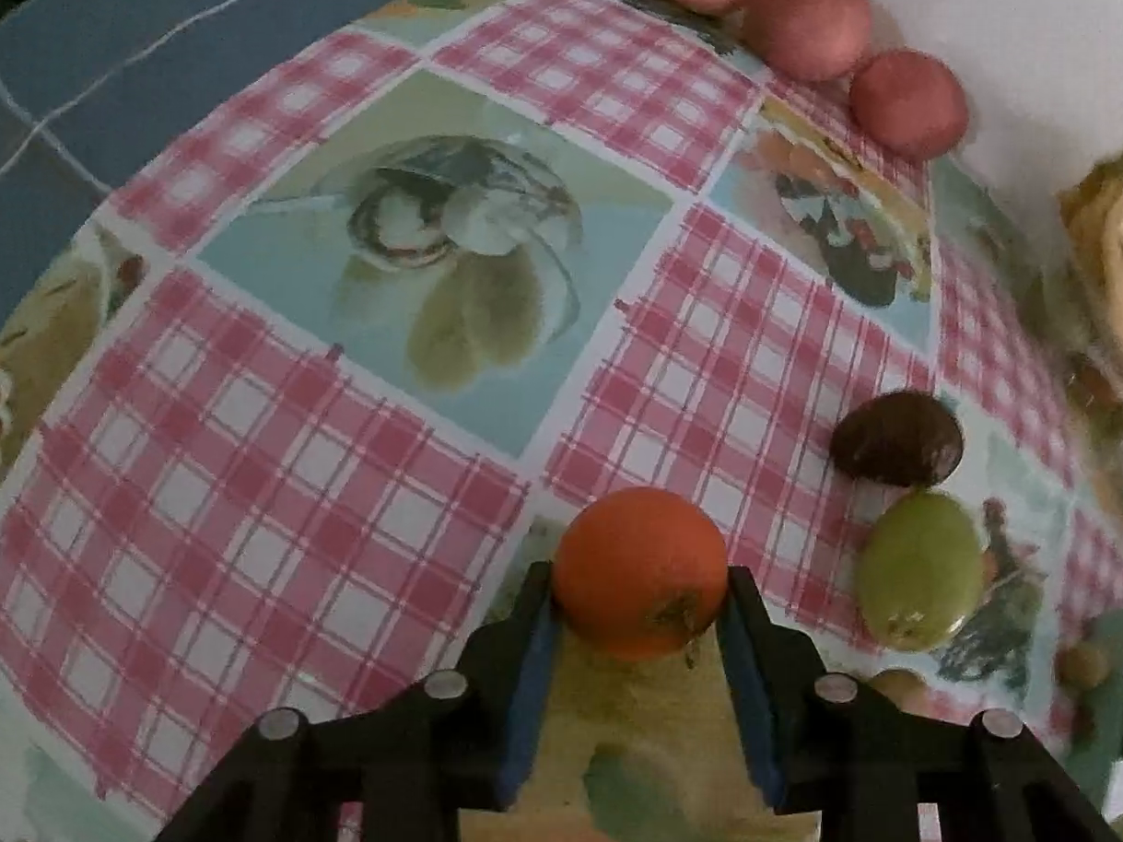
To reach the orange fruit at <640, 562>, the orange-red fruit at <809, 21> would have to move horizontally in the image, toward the left.
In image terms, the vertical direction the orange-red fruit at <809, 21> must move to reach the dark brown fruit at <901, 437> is down.
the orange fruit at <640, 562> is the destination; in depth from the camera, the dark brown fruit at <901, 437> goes closer
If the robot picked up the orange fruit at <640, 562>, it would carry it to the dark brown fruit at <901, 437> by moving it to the right in the frame.
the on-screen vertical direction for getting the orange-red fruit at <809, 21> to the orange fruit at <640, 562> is down
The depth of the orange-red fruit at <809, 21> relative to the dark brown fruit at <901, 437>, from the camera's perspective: farther.
